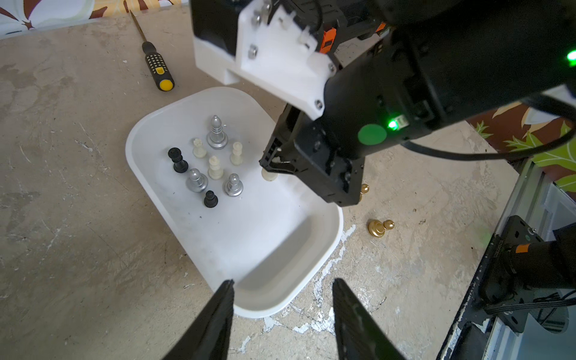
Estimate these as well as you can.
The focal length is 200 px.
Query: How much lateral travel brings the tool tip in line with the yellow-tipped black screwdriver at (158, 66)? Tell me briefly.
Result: Close to 193 mm to the left.
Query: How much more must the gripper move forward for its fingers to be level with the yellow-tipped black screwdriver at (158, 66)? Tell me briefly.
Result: 281 mm ahead.
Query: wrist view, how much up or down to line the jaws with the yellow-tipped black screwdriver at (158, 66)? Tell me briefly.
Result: 90 mm up relative to the gripper axis.
